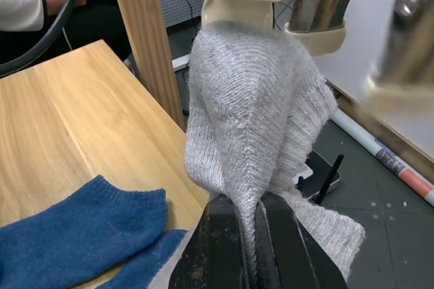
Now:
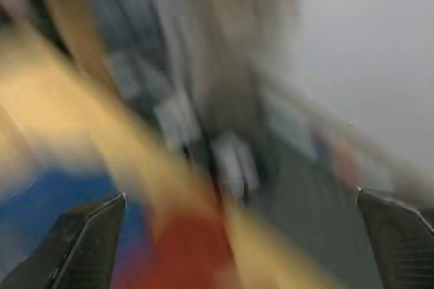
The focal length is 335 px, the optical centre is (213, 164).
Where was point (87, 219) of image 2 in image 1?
on the gripper
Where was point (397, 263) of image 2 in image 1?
on the gripper
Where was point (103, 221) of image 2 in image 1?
on the gripper
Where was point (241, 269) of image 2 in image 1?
out of view
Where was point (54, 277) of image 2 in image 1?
on the gripper
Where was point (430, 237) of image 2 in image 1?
on the gripper
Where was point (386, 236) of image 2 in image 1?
on the gripper
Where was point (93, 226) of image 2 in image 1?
on the gripper
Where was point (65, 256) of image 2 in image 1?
on the gripper
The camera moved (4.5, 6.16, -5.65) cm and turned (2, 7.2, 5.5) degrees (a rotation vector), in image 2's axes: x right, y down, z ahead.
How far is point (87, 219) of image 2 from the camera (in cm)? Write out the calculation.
Same point in image 1: it moves with the camera, so can't triangulate
Depth ≈ 7.7 cm
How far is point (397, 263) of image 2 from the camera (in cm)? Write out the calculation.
Same point in image 1: it moves with the camera, so can't triangulate
Depth ≈ 8.4 cm
